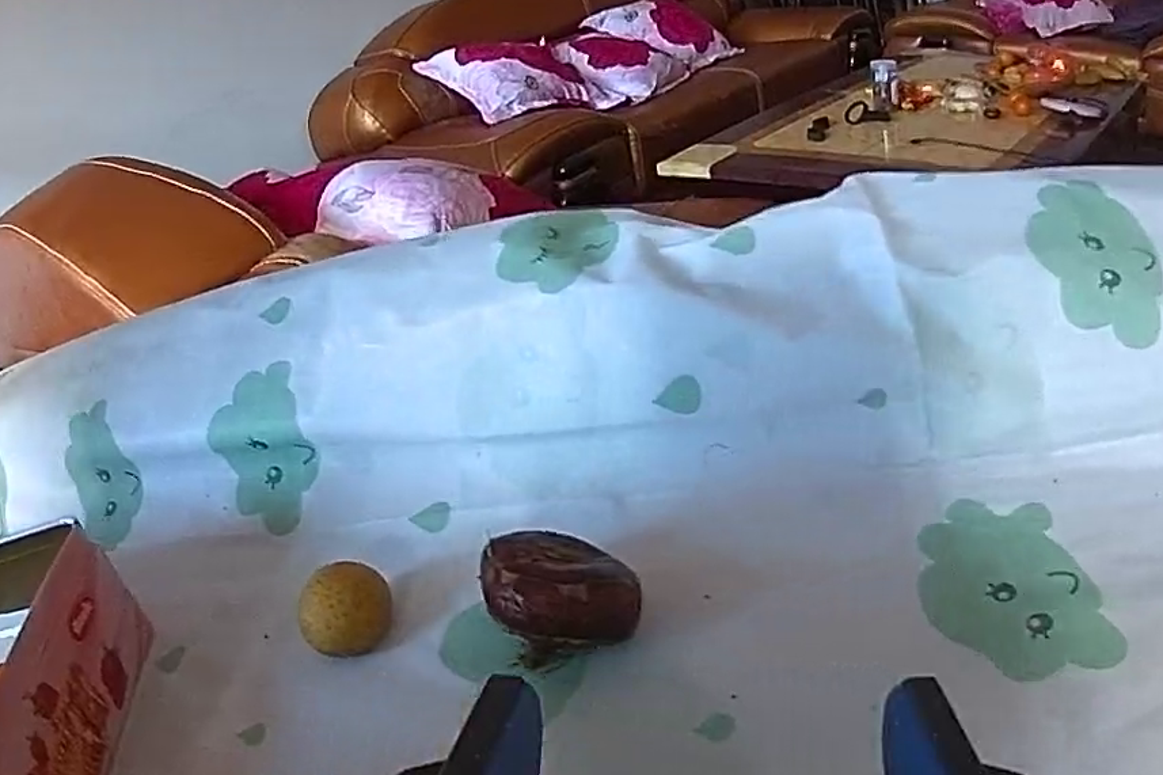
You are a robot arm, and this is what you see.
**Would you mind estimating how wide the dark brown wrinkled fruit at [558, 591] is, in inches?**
About 1.5 in

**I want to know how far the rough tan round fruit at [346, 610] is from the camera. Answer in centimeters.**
About 20.7 cm

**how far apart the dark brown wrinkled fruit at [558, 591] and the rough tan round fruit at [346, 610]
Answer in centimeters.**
About 6.6 cm

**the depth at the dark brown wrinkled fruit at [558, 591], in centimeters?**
About 18.8 cm

